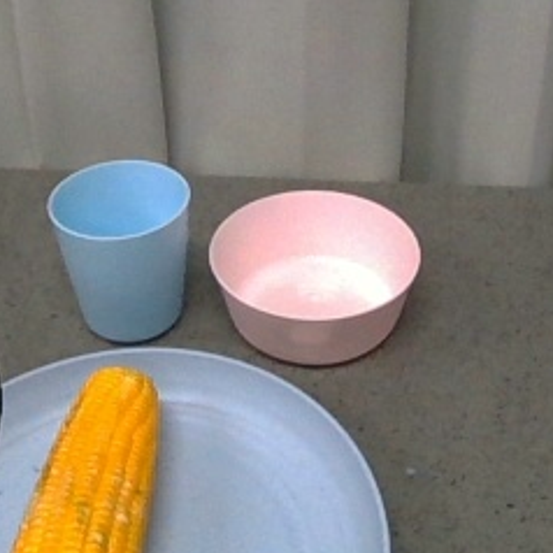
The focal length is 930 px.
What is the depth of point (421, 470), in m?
0.451
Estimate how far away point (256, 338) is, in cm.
51.1
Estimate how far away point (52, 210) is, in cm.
50.3
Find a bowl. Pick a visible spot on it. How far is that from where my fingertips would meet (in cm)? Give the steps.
Where the fingertips would meet: at (357, 363), depth ≈ 10.0 cm
Bowl: at (312, 266), depth ≈ 58.1 cm
Ahead = object depth - fingertip depth = 58.1 - 10.0 = 48.1 cm
Right of the fingertips ≈ 0.9 cm
Down from the fingertips ≈ 4.7 cm
Total distance = sqrt(ahead^2 + right^2 + down^2) = sqrt(48.1^2 + 0.9^2 + 4.7^2) = 48.3 cm
